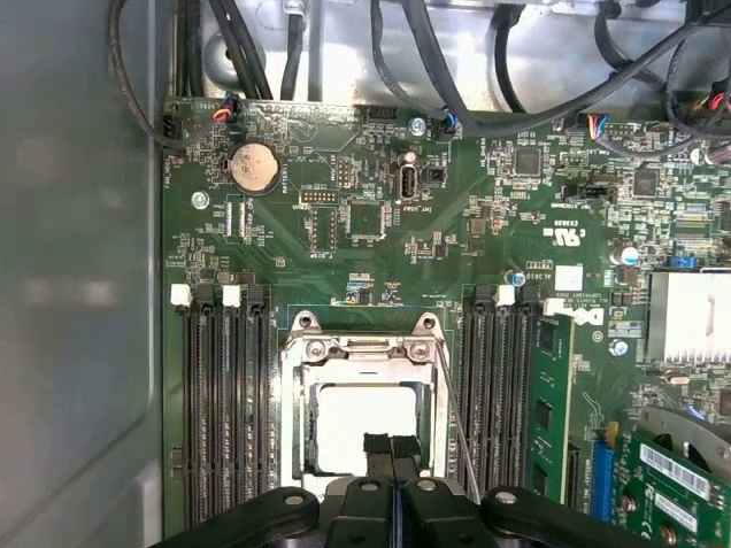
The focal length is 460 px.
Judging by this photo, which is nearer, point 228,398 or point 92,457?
point 92,457

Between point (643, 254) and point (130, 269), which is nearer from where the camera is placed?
point (130, 269)

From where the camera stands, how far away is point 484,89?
222mm

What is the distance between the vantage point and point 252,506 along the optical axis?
0.101 meters

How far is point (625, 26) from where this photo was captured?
228 mm

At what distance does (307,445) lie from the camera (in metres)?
0.205

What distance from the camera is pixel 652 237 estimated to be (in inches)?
8.61

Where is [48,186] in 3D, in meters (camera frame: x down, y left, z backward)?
(-0.024, 0.087, -0.123)

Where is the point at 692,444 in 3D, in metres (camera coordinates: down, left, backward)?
(0.065, -0.124, -0.170)

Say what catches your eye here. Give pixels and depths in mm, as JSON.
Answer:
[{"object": "round silver coin battery", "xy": [253, 169], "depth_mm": 196}, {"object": "green motherboard", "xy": [343, 230], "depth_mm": 207}]

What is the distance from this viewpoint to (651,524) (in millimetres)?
185

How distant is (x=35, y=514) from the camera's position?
0.120 meters

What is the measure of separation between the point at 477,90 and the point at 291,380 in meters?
0.165

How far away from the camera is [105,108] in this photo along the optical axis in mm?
154

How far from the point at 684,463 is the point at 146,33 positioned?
271mm

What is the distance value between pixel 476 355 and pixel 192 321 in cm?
13.0

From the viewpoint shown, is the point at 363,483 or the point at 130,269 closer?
the point at 363,483

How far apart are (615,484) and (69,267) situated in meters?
0.239
